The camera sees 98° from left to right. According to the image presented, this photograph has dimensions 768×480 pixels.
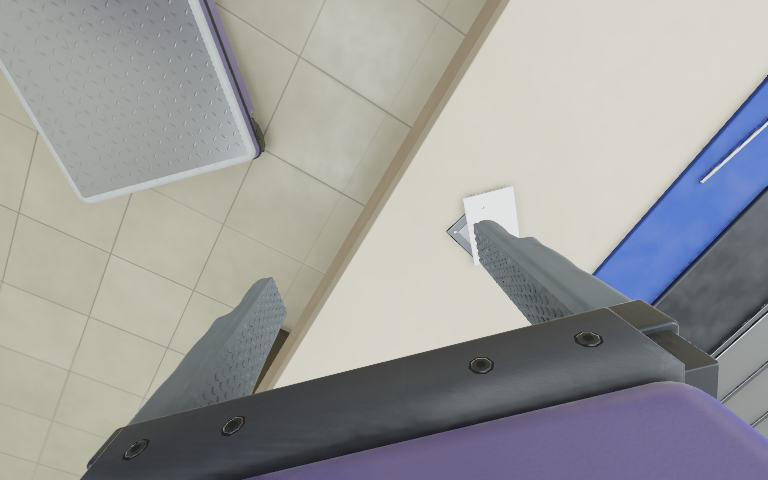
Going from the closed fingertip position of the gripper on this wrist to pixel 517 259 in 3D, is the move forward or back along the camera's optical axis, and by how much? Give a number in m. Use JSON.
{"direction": "back", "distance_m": 0.058}

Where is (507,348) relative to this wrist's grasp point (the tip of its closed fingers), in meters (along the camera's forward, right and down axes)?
(-0.118, 0.028, 0.005)

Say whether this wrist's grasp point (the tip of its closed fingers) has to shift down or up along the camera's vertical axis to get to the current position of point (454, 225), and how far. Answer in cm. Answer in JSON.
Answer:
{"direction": "up", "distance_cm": 3.4}

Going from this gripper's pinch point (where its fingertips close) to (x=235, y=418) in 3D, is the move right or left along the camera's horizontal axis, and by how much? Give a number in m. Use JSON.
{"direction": "left", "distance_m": 0.026}

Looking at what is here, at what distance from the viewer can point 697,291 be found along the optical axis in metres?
0.45

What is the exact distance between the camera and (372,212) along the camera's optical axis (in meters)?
0.46

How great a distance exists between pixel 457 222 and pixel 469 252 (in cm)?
4.4

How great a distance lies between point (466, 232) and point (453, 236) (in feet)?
0.05

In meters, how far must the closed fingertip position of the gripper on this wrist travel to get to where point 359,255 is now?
0.24

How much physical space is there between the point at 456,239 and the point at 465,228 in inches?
0.70

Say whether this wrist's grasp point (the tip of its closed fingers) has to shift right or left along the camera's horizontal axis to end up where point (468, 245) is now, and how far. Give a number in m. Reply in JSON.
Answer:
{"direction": "right", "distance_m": 0.110}

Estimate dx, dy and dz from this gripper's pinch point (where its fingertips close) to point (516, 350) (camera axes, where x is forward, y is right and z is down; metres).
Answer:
(-0.119, 0.030, 0.005)

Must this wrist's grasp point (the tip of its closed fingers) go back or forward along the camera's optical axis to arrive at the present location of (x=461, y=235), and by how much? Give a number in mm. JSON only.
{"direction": "forward", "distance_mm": 230}

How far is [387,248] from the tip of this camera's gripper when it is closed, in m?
0.24

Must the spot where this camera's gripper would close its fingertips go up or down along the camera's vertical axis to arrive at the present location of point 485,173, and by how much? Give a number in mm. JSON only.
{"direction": "up", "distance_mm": 94}

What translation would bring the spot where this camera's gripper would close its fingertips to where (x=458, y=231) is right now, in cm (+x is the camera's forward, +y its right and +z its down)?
(22.9, 9.5, -2.7)

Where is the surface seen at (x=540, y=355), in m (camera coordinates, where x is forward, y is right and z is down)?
(0.063, 0.029, 0.022)

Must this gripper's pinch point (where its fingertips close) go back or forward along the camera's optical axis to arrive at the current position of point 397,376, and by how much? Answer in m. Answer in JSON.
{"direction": "back", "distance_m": 0.117}

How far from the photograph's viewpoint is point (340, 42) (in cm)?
98.7

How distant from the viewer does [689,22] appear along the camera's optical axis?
13.66 inches
